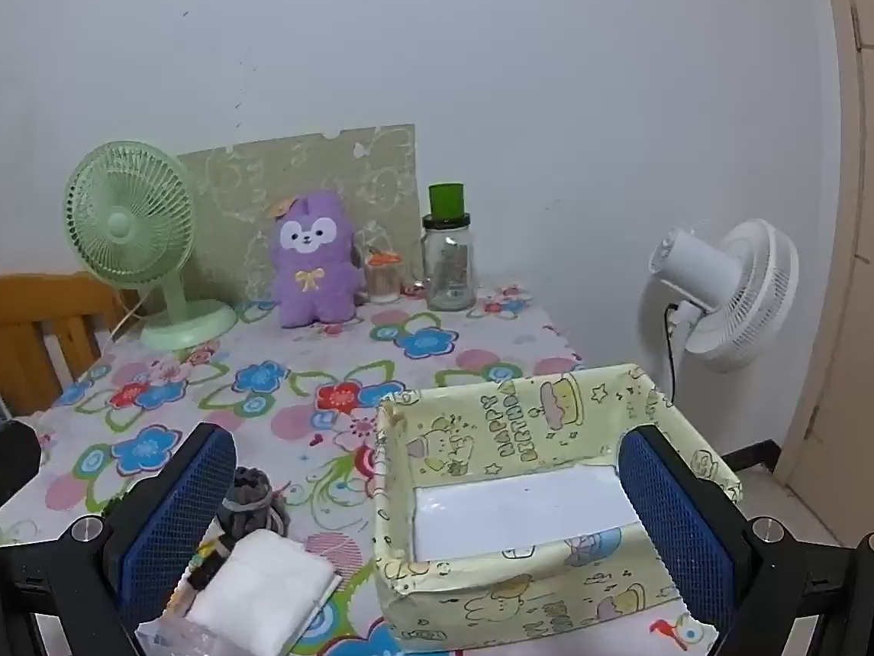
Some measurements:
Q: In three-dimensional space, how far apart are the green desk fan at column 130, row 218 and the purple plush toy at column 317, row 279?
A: Roughly 291 millimetres.
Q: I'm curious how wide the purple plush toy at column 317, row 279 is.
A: Something like 127 millimetres.
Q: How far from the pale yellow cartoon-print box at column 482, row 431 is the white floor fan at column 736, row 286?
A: Roughly 610 millimetres in a straight line.
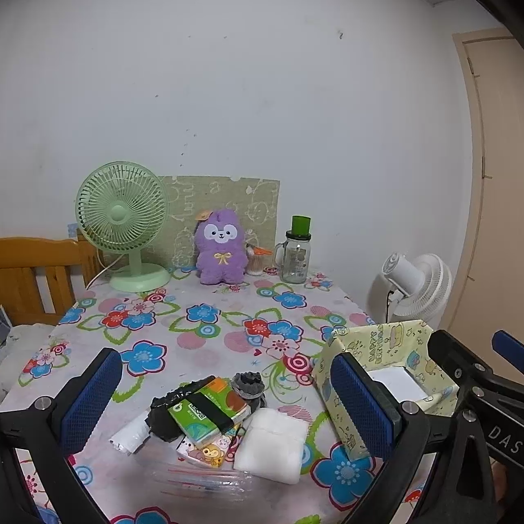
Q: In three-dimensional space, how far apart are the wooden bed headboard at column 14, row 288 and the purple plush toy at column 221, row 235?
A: Roughly 819 millimetres.
